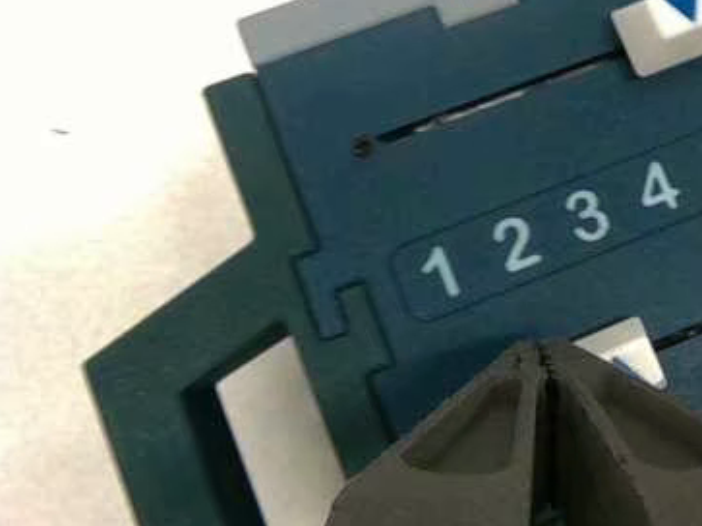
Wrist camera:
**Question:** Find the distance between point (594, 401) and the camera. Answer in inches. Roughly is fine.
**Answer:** 4 in.

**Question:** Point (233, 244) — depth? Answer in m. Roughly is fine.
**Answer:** 0.25 m.

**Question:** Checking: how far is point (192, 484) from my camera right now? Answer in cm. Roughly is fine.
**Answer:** 16 cm.

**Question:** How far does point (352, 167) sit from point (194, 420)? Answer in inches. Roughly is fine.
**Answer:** 2 in.

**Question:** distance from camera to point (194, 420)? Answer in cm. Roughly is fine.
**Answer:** 16 cm.

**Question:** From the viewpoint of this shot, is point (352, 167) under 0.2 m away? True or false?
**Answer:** True.

